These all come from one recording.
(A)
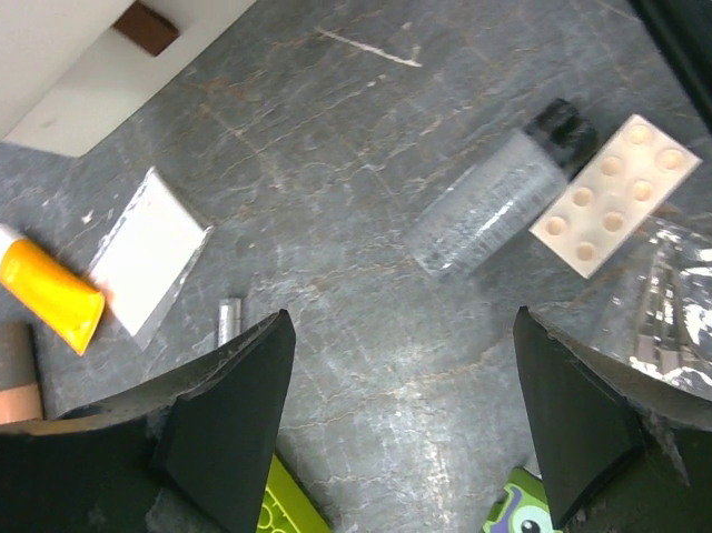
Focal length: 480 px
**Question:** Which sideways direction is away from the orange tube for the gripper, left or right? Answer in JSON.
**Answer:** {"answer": "right"}

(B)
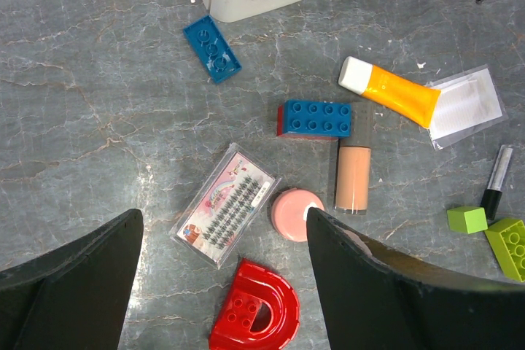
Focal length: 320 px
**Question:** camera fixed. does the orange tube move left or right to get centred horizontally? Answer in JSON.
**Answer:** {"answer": "left"}

